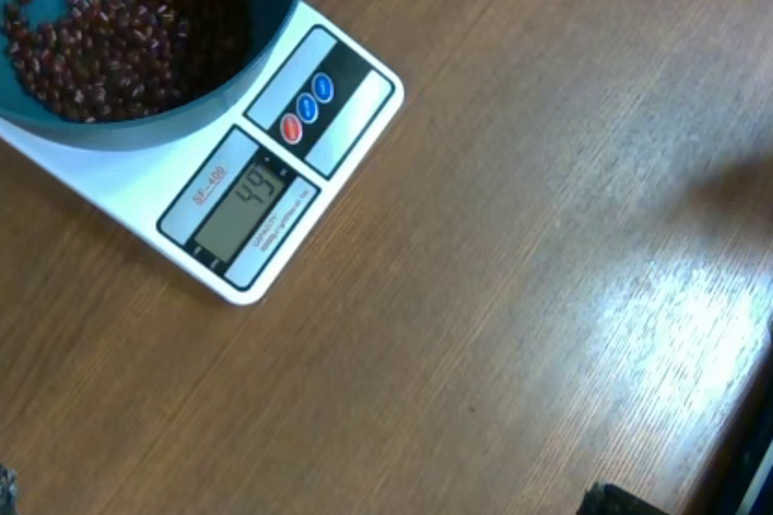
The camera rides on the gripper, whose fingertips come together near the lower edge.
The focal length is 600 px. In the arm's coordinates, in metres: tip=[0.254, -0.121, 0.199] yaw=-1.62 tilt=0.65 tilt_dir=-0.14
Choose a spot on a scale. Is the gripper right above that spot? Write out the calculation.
Scale: at (223, 195)
Going straight down, the gripper lands at: (274, 445)
Error right in the image ≈ -0.028 m
Error up in the image ≈ 0.123 m
Image right, in the arm's axes = (cos(yaw), sin(yaw)) = (cos(-1.62), sin(-1.62)) = (-0.049, -0.999)
Image up, in the arm's axes = (-sin(yaw), cos(yaw)) = (0.999, -0.049)
Move = error right × image right + error up × image up = -0.028 × (-0.049, -0.999) + 0.123 × (0.999, -0.049) = (0.124, 0.022) m
New position = tip + move = (0.254, -0.121) + (0.124, 0.022) = (0.378, -0.099) m
Length of the move = √(0.124² + 0.022²) = 0.126 m
Lined up (within 0.02 m)? 0.126 ≥ 0.02, so no
